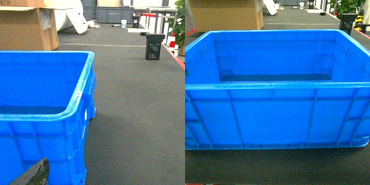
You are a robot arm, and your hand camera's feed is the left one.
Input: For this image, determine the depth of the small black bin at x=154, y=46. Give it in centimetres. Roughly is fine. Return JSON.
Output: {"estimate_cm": 110}
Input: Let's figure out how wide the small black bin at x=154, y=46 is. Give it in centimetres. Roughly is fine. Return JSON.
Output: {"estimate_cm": 8}
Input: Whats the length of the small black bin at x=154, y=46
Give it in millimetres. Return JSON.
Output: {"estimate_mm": 139}
